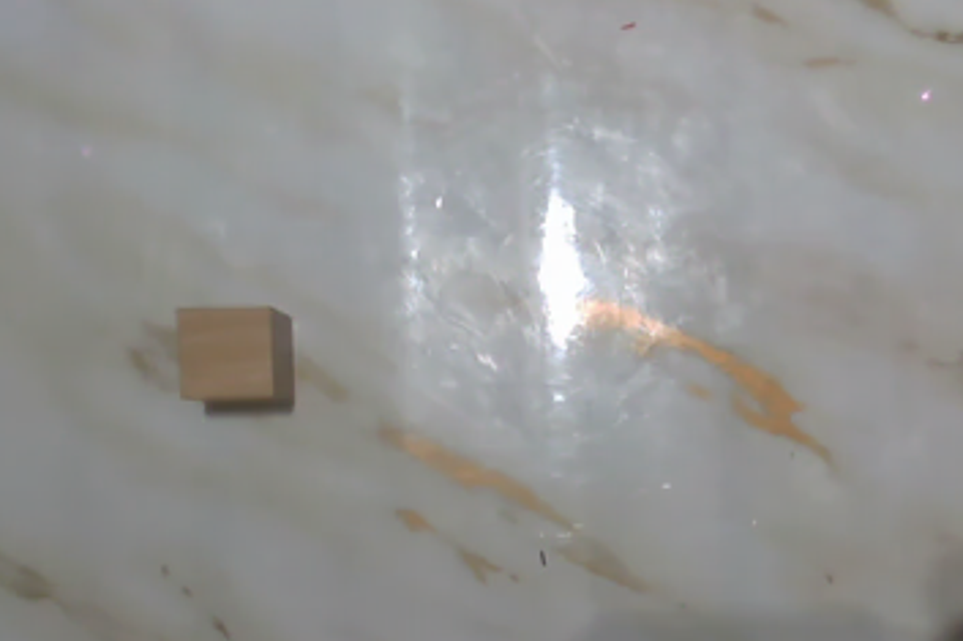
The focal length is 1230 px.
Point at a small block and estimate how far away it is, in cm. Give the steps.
Position in the image: (238, 339)
Edges: (235, 309), (235, 405)
Apparent size = 405 - 309 = 96 px
Physical size ≈ 3.1 cm
Depth = focal length × physical size / apparent size = 1230 × 3.1 / 96 = 39.7 cm
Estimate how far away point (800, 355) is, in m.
0.426
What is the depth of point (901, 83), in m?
0.424
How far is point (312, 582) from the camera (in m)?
0.430
